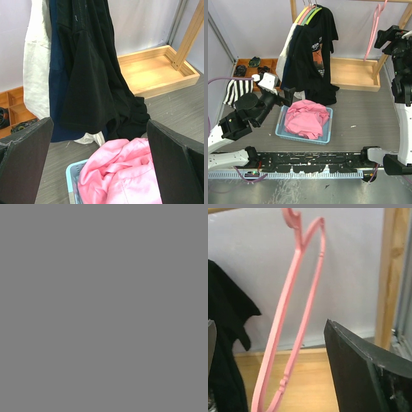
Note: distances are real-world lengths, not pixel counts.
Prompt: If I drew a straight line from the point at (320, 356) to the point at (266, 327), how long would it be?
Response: ~187 mm

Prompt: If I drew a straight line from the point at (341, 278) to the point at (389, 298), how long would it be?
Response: ~300 mm

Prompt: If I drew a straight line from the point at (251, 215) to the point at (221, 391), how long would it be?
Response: ~398 mm

